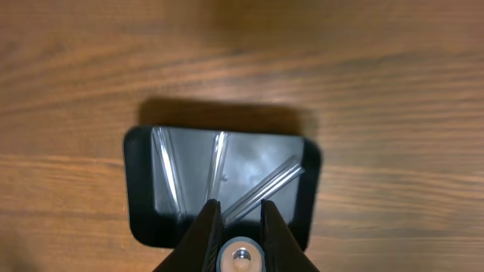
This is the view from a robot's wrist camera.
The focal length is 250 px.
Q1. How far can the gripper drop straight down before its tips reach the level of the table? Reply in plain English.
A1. I'd estimate 172 millimetres.

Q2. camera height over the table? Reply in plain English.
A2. It's 260 millimetres up.

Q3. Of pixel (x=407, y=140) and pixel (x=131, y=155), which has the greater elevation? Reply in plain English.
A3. It's pixel (x=131, y=155).

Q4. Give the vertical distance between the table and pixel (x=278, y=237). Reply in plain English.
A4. It's 203 millimetres up.

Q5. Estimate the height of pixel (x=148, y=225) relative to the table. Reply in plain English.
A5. Its height is 23 millimetres.

